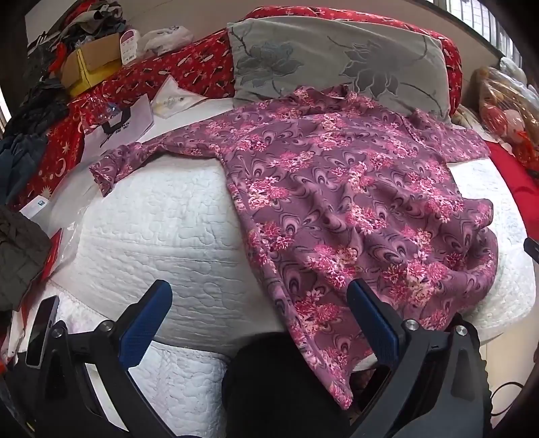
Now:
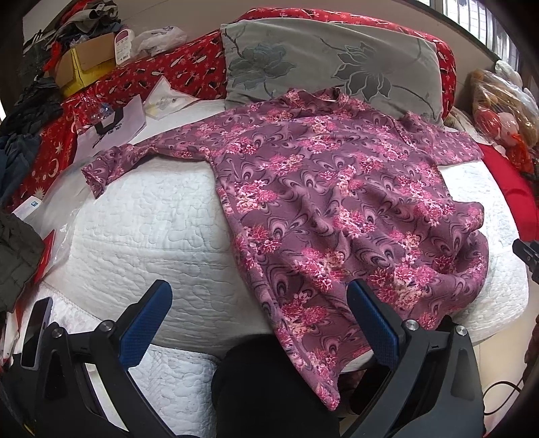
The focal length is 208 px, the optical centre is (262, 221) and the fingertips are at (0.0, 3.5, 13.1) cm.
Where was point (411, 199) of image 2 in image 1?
[422, 195]
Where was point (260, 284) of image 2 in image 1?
[273, 281]
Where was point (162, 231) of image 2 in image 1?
[172, 229]
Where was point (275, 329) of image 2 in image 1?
[289, 326]
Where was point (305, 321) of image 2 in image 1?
[318, 319]
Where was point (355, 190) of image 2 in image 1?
[366, 187]
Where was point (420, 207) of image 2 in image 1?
[431, 203]
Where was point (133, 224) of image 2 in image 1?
[142, 221]
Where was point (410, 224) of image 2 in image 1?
[421, 221]
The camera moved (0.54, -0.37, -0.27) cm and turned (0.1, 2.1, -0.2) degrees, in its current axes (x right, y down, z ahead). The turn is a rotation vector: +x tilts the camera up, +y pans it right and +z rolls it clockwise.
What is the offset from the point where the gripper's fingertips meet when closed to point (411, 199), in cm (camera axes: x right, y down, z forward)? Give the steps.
In image 1: (422, 195)
Lens distortion: too large to triangulate
Depth by eye ≈ 23.2 cm
Right of the camera ≈ 20.6 cm
Down from the camera ≈ -3.1 cm
Offset = (right, down, depth) - fingertips = (20.6, -3.1, 23.2) - (0.0, 3.5, 13.1) = (20.6, -6.6, 10.1) cm
Between the fingers? no
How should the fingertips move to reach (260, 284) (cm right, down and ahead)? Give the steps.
In image 1: (273, 281)
Lens distortion: small
With the camera's turn undone = (273, 281) rotated by (-0.1, -2.1, 0.2) degrees = (265, 281)
Disparity in x = 265 - 260 = 5 px, too small to triangulate
Depth by eye ≈ 19.0 cm
Right of the camera = (x - centre x) · depth / focal length = (260 - 262) · 19.0 / 208 = -0.2 cm
Down from the camera = (y - centre y) · depth / focal length = (284 - 221) · 19.0 / 208 = 5.8 cm
Offset = (right, down, depth) - fingertips = (-0.2, 5.8, 19.0) - (0.0, 3.5, 13.1) = (-0.2, 2.3, 5.9) cm
Between the fingers? no
